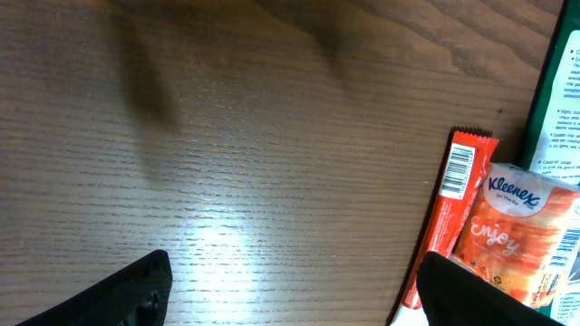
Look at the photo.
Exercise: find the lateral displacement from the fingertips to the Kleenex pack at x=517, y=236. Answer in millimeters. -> right by 130
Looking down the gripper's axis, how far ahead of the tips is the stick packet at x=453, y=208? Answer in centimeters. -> 8.3
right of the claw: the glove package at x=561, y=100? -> Yes
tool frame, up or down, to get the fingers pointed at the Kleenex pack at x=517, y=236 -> down
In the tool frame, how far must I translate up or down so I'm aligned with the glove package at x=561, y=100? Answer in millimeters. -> up by 27
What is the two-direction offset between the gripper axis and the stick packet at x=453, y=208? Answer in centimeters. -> right by 10.2, down by 3.5
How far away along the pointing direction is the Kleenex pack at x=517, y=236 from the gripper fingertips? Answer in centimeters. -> 6.2
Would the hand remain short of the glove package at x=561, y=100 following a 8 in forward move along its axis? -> No
